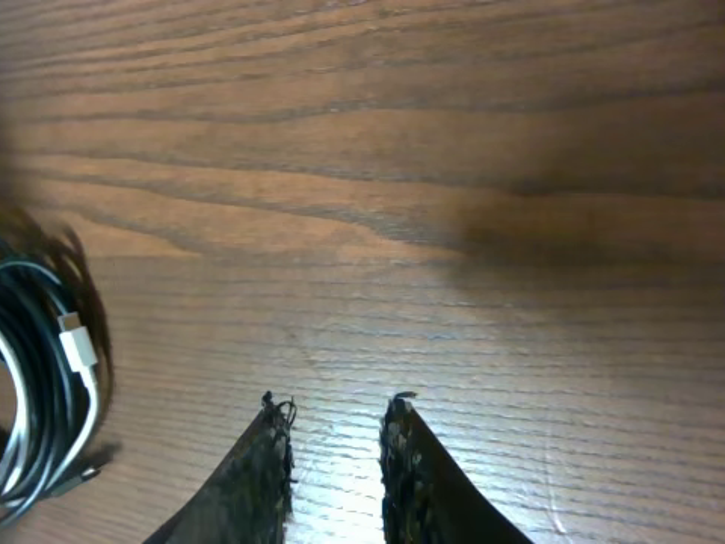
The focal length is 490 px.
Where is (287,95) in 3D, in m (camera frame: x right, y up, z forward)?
(-0.028, 0.065, 0.180)

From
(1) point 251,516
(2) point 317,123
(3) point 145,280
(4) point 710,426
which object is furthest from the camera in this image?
(3) point 145,280

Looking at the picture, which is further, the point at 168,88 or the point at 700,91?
the point at 168,88

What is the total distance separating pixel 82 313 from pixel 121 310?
22mm

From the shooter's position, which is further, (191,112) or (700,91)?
(191,112)

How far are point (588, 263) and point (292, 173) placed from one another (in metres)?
0.10

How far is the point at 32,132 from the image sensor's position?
219 millimetres

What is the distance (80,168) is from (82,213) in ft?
0.07

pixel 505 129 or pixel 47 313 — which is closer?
pixel 505 129

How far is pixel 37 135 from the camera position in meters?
0.22

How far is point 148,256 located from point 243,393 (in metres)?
0.07

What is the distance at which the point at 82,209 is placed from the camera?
209mm

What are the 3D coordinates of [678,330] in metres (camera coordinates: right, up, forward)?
(0.088, -0.016, 0.143)

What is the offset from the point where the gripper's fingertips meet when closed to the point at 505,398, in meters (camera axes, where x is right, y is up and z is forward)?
(0.052, -0.005, 0.062)

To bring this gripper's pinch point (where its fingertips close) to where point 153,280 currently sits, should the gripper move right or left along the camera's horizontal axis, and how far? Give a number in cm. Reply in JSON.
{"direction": "left", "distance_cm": 7.9}

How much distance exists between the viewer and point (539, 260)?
154 mm

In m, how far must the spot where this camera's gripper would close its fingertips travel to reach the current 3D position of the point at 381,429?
0.08

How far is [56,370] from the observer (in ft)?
0.64

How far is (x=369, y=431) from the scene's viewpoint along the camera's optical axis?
16.9 cm

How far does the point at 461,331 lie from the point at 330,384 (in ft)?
0.16

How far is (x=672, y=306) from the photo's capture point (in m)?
0.14

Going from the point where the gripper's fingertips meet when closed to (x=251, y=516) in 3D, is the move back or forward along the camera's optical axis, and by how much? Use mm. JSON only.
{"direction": "back", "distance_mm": 22}

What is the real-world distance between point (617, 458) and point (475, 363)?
47 mm

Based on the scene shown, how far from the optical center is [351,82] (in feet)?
0.57

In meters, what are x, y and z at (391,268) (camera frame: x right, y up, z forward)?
(0.010, 0.001, 0.168)

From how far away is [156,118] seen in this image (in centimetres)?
19.8

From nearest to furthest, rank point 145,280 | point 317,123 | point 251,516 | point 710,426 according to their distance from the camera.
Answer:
point 251,516 < point 710,426 < point 317,123 < point 145,280
